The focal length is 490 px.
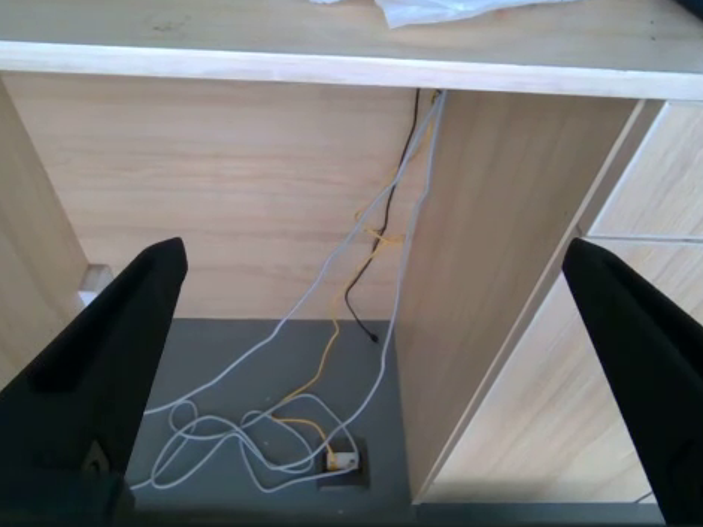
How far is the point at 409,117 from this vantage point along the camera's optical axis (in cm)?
89.9

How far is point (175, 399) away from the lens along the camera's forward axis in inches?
46.35

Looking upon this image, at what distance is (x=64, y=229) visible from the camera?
1.044 m

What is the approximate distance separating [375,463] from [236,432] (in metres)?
0.318

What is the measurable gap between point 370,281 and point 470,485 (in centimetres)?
50.3

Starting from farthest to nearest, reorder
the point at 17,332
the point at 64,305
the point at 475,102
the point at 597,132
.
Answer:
the point at 64,305, the point at 17,332, the point at 475,102, the point at 597,132

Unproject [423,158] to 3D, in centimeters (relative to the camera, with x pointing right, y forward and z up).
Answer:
(13.5, 94.9, 19.4)

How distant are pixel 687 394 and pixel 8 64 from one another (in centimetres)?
33.8

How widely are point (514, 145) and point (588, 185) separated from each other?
0.183 meters

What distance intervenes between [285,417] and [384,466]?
248 mm

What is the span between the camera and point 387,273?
119.7cm

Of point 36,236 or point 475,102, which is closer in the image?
point 475,102

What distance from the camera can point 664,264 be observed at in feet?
1.418

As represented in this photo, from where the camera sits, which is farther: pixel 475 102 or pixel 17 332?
pixel 17 332

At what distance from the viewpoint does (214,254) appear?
1.146 m

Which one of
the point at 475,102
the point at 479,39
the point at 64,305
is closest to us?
the point at 479,39

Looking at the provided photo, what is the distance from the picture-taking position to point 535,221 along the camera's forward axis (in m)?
0.522

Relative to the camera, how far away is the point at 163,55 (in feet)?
0.909

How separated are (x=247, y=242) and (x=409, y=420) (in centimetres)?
52.9

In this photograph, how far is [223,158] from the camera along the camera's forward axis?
0.959 m

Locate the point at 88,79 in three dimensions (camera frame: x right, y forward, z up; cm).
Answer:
(-43.6, 84.0, 30.5)

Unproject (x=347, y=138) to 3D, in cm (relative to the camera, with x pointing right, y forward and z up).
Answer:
(-0.7, 92.8, 22.9)

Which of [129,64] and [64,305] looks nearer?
[129,64]
